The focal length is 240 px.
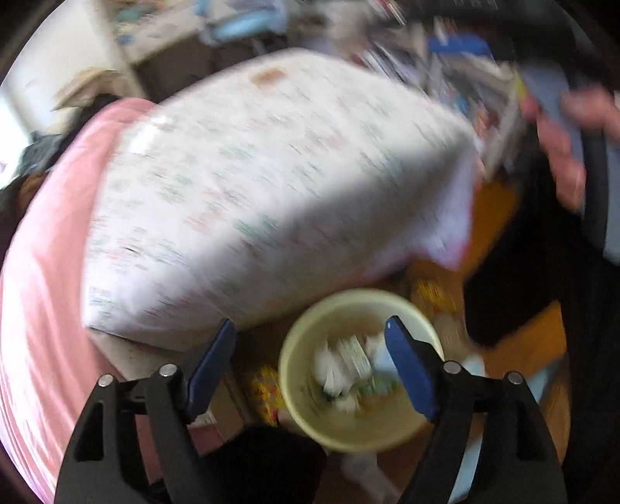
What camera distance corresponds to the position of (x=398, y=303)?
30.3cm

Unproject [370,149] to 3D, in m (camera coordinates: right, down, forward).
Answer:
(0.055, -0.102, 0.197)

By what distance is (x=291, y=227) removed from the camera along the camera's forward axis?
19.0 centimetres

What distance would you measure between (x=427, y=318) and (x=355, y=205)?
36.3cm

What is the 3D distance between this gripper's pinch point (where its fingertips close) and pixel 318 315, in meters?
0.184

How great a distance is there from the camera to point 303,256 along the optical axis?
22.4cm

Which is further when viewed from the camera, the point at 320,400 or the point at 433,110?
the point at 320,400

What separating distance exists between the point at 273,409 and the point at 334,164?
43.8cm

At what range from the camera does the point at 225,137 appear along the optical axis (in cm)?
25.0

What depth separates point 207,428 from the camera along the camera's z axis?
248 mm

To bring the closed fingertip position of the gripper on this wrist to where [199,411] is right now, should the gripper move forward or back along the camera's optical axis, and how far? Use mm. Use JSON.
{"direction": "back", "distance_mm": 69}

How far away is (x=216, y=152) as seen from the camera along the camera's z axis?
0.237 meters

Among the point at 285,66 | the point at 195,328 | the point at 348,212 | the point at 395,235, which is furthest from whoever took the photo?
the point at 285,66

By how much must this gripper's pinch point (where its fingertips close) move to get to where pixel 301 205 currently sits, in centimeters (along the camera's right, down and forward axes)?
(-0.7, -7.7, 5.2)

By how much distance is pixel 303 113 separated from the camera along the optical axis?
250 millimetres

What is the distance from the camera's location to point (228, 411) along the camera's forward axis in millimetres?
370

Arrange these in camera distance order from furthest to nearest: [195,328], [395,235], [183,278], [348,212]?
[395,235]
[195,328]
[348,212]
[183,278]

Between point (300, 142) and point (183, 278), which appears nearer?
point (183, 278)

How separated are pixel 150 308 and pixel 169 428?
0.166 m

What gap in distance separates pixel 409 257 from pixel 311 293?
0.194 metres

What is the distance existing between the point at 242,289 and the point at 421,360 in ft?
0.578

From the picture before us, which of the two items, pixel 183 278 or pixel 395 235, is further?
pixel 395 235

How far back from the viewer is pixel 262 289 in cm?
23.7

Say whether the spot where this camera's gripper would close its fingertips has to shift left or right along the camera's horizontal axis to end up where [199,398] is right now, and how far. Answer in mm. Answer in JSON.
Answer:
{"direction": "left", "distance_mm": 37}

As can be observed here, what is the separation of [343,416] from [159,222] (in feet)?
1.462

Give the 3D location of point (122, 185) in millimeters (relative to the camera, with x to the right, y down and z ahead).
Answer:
(-269, -106, 250)

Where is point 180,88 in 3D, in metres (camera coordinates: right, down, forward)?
(-0.906, -1.206, 1.159)
